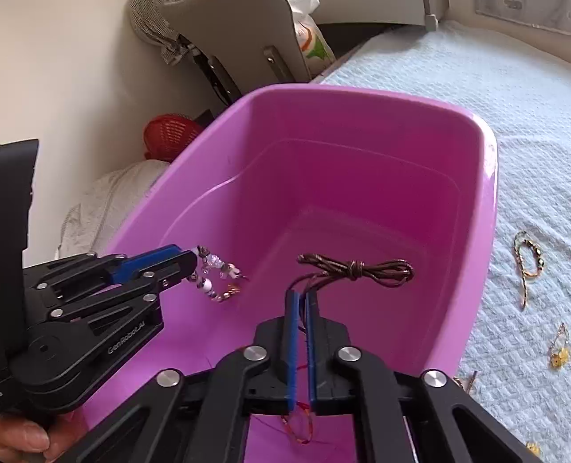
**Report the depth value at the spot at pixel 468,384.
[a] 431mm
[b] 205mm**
b

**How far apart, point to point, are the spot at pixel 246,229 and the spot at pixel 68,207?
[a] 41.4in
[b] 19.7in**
a

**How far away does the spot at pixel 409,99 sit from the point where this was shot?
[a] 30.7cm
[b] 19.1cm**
b

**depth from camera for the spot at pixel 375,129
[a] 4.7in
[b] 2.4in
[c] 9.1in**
c

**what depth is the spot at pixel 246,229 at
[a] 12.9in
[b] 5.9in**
a

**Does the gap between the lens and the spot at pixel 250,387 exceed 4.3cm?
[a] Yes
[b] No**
a

